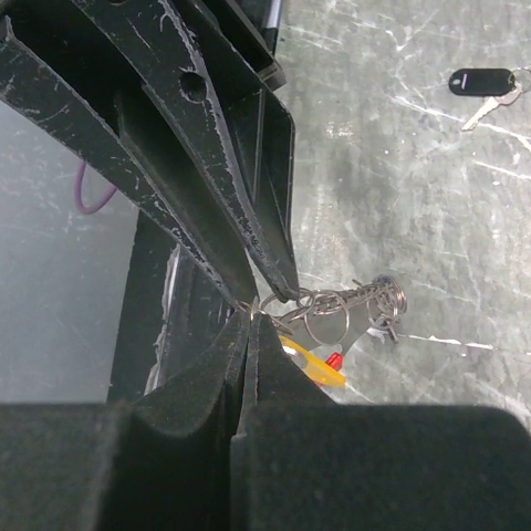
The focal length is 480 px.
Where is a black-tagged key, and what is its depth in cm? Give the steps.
Position in the image: (474, 82)
Edges: (449, 82), (513, 82)
Apparent size = 513 − 449 = 64 px
True size ≈ 4.8 cm
Depth = focal length × true size / apparent size = 480 × 4.8 / 64 = 36.0 cm
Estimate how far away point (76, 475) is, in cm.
3.0
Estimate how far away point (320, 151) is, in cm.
42.8
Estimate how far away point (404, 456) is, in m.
0.031
